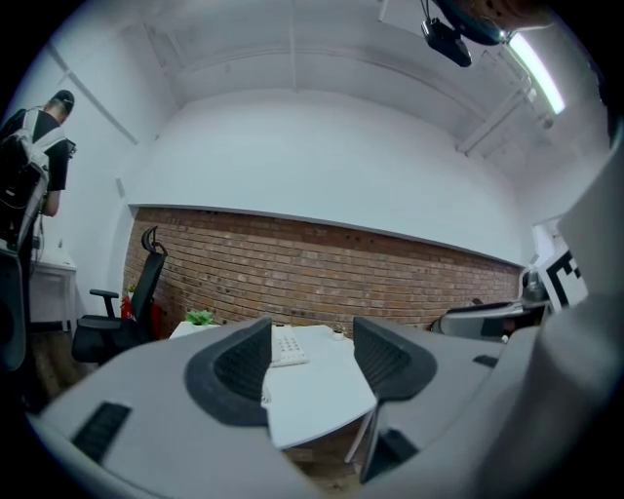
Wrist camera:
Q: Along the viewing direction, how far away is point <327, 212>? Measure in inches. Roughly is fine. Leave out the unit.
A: 37
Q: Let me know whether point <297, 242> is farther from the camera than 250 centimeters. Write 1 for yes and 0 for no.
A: 0
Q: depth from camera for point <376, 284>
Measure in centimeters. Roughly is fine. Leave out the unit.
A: 101
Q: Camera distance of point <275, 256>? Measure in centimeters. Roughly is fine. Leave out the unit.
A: 102
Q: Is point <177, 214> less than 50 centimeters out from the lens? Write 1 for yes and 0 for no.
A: 0
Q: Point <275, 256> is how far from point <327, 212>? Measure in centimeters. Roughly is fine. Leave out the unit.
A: 47
